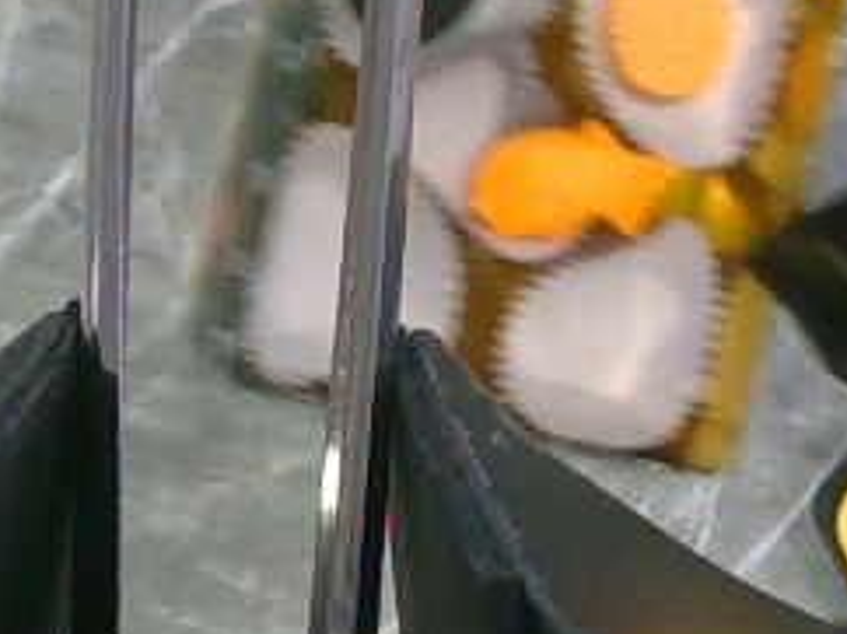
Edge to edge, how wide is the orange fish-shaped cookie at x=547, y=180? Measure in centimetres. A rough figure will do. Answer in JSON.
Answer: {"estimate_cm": 3}
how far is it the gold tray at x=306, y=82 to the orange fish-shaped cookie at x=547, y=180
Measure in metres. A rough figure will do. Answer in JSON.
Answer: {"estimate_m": 0.09}
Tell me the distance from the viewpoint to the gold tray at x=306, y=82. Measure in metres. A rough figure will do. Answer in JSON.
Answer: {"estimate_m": 0.43}
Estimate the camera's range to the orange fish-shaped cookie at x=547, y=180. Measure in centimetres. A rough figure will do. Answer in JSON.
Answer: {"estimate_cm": 45}
